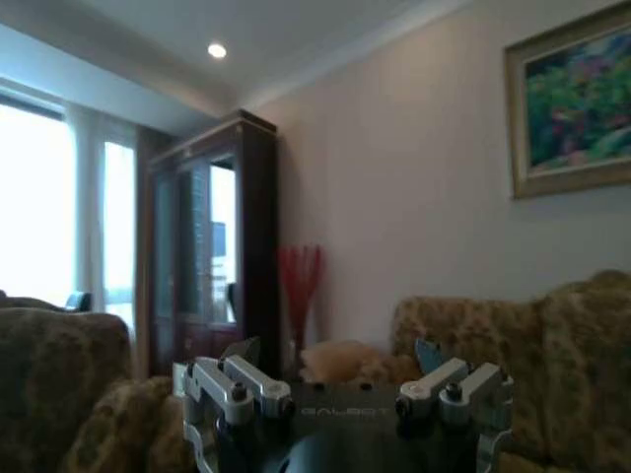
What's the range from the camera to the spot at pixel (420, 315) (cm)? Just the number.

177.8

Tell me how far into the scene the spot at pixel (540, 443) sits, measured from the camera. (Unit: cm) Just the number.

135.7

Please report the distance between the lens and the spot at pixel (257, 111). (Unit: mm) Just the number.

3168

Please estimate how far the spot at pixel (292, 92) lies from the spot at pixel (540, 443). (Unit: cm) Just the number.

255.1

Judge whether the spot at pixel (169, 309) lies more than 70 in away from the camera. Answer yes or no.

Yes

